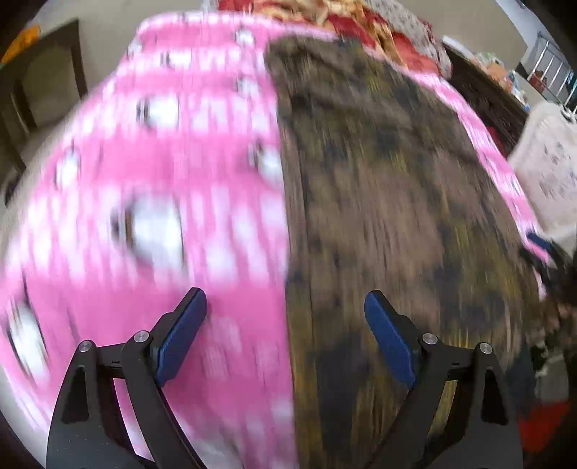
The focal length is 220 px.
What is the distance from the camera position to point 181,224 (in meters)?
0.13

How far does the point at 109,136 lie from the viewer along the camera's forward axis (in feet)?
0.46

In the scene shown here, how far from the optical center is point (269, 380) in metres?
0.10

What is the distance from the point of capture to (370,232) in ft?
0.53

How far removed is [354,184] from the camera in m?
0.18

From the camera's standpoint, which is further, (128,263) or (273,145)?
(273,145)

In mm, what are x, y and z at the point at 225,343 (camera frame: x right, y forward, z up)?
(-33, 107, -58)

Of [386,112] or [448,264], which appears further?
[386,112]

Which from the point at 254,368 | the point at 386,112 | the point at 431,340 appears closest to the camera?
the point at 431,340

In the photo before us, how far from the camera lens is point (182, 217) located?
0.431 feet

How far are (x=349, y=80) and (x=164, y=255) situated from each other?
35.2cm

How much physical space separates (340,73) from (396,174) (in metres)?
0.21

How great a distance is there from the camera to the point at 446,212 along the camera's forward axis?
197mm

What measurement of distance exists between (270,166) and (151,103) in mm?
154

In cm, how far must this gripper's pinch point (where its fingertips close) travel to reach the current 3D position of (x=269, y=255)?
2.5

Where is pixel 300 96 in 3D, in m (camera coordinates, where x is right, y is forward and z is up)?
(0.016, 0.219, 0.161)

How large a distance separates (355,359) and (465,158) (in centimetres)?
40.8

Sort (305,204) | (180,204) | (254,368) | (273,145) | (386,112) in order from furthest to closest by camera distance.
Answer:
1. (386,112)
2. (273,145)
3. (305,204)
4. (180,204)
5. (254,368)

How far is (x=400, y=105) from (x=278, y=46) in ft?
0.70

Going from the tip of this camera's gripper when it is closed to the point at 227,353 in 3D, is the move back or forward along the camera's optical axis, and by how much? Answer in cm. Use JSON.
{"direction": "back", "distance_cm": 2.6}

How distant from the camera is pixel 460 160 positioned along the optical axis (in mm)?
283

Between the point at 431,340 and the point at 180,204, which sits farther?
the point at 180,204

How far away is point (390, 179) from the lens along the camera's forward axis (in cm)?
19.8

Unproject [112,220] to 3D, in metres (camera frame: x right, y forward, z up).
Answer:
(-0.113, 0.112, 0.010)

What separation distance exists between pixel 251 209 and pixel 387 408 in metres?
0.17

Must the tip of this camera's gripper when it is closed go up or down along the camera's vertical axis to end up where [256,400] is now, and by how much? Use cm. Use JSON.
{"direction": "down", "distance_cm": 5.6}

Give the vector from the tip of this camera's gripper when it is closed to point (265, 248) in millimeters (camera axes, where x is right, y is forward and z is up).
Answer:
(-12, 9, 27)
